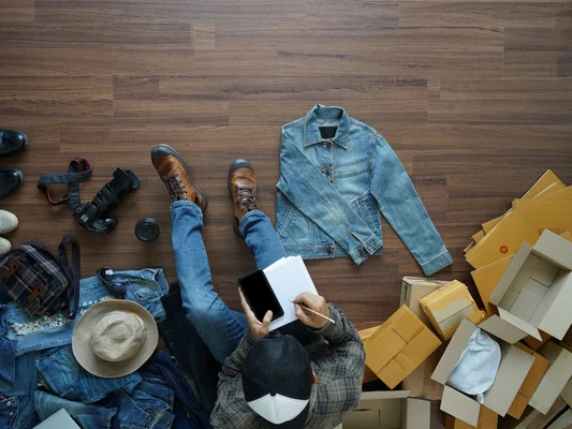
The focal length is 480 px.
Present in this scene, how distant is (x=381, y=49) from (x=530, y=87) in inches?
26.6

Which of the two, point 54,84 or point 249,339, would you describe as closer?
point 249,339

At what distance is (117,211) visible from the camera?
200cm

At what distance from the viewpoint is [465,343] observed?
1.79 metres

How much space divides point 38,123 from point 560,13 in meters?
2.28

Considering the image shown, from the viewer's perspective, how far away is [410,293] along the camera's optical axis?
191cm

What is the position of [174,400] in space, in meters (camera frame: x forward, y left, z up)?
(1.89, 0.44, -0.74)

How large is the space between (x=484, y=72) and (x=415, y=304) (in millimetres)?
1041

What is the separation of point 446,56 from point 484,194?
619mm

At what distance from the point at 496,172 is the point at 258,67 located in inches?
44.2

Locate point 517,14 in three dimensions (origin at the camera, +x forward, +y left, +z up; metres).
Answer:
(2.06, -1.00, 0.86)

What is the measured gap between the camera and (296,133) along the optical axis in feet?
6.54

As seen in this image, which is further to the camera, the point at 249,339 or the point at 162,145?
the point at 162,145

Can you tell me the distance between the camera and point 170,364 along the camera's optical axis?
1897 mm

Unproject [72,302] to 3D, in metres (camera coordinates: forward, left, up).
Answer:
(1.89, 0.85, -0.35)

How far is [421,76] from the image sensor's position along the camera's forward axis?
2.05 m

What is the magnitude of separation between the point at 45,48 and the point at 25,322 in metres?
1.12

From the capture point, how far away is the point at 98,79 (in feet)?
6.49

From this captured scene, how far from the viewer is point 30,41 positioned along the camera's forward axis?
1.96 meters

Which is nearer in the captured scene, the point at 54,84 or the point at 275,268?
the point at 275,268

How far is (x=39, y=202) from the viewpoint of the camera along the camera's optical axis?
1992 millimetres
